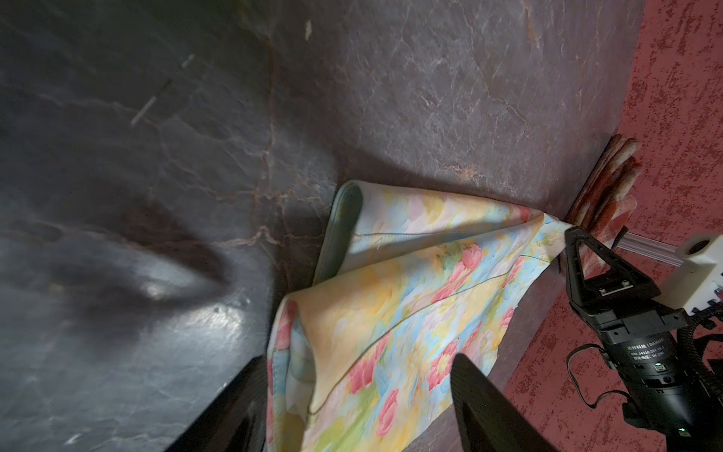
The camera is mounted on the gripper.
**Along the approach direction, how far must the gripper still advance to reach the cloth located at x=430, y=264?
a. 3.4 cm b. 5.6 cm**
b. 5.6 cm

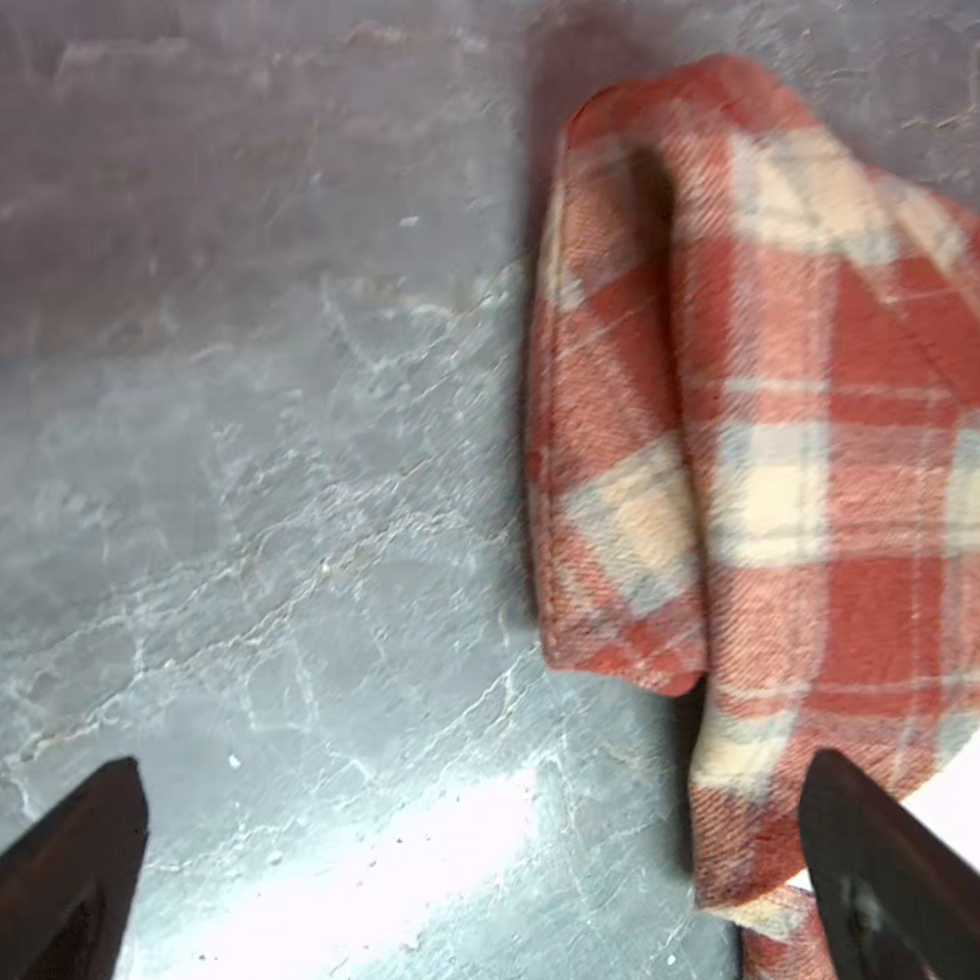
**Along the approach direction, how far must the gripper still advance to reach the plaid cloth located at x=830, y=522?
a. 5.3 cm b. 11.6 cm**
b. 11.6 cm

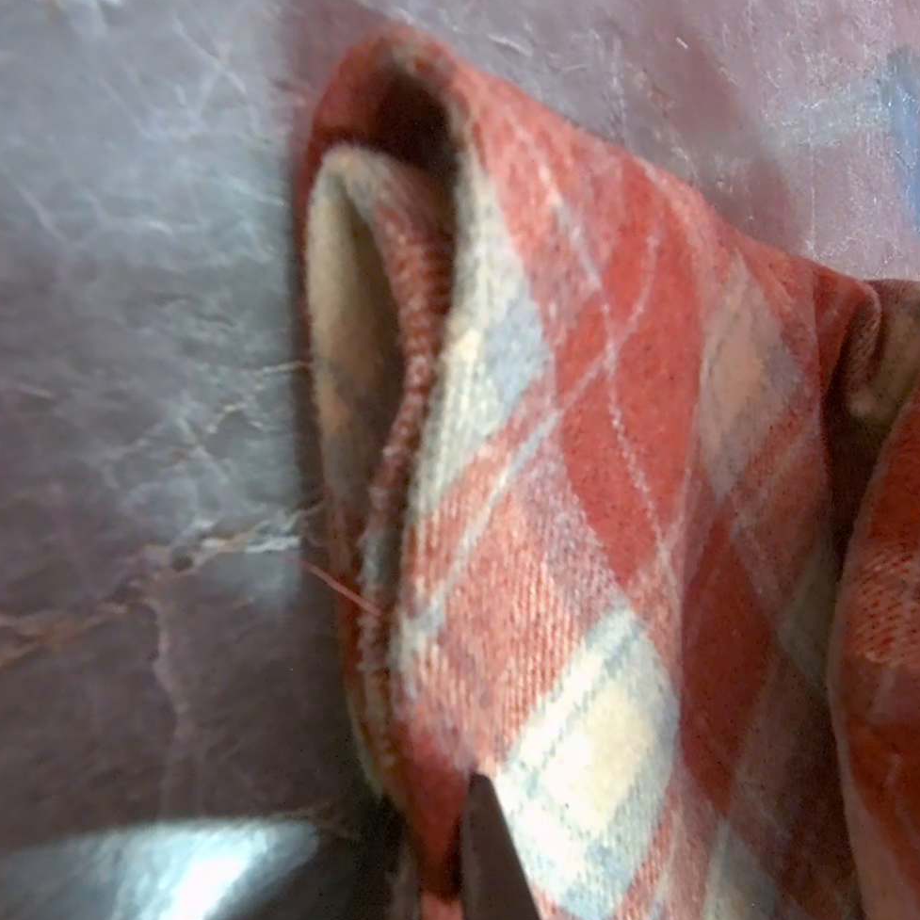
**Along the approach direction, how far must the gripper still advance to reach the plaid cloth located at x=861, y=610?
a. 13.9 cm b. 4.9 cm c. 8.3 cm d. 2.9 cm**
b. 4.9 cm

